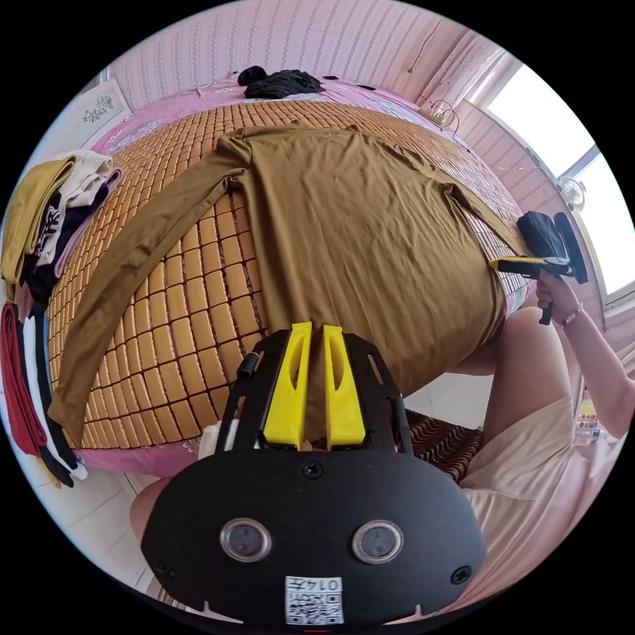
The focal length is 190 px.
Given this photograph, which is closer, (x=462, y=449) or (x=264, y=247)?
(x=264, y=247)

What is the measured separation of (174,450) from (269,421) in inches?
6.80

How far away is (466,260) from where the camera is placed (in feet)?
0.816

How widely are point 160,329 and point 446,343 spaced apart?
13.18 inches

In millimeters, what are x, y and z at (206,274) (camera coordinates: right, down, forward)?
(-121, -50, 171)

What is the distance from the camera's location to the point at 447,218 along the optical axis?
10.61 inches

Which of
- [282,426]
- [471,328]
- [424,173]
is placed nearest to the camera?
[282,426]

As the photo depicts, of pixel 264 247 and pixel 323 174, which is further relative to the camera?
pixel 323 174

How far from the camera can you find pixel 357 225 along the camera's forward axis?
0.703ft

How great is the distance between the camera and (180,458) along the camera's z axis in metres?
0.127

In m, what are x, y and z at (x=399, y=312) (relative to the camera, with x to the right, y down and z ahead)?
(0.088, -0.011, 0.200)

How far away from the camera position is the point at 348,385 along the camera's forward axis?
7.9 cm

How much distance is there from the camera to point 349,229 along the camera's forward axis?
8.29 inches

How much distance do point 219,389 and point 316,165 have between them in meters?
0.337

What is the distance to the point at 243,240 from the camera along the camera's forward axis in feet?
0.604

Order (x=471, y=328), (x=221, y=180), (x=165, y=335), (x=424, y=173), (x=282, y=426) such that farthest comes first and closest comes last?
(x=424, y=173), (x=471, y=328), (x=221, y=180), (x=165, y=335), (x=282, y=426)

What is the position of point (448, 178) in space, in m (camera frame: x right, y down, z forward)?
(0.342, -0.388, 0.336)

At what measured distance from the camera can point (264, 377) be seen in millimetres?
81

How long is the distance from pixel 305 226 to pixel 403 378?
0.208m

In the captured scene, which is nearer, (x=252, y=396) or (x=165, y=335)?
(x=252, y=396)

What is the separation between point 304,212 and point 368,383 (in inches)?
8.20

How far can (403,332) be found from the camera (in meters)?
0.195

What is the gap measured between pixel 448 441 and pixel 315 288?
1.215 ft
